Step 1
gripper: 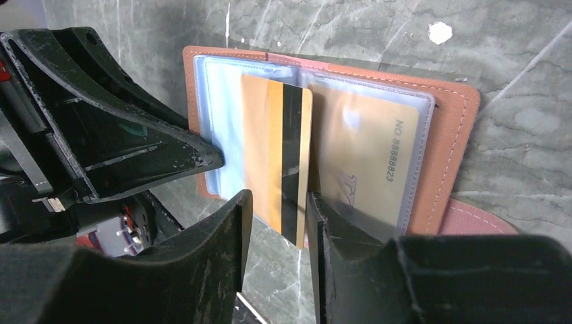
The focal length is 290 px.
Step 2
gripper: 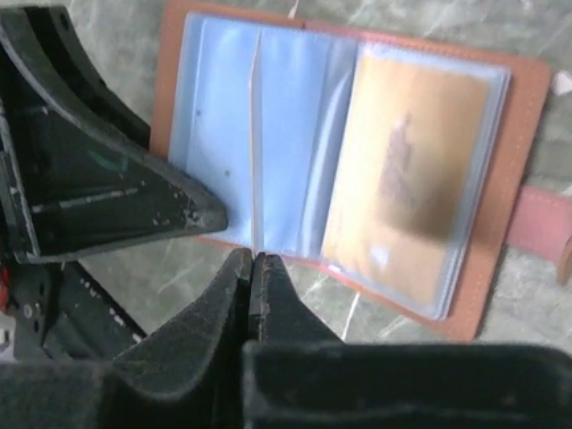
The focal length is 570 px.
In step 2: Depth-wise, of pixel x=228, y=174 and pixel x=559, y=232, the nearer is pixel x=559, y=232.
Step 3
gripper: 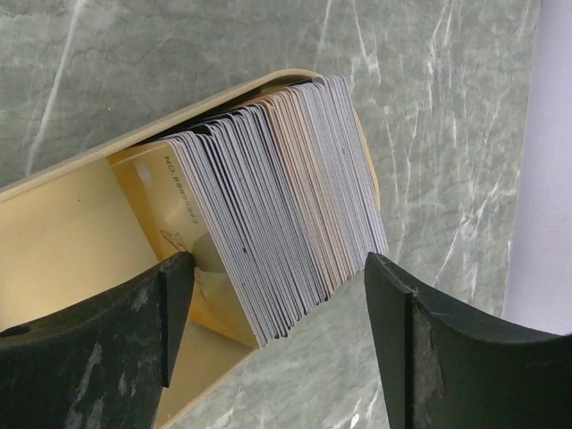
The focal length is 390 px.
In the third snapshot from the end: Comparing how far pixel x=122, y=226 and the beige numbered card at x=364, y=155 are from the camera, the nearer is the beige numbered card at x=364, y=155.
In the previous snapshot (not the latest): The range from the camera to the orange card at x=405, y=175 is twenty-two centimetres.
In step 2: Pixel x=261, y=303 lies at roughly eleven centimetres from the camera.
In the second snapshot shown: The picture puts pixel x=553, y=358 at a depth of four centimetres.
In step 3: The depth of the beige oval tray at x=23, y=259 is fifteen centimetres.
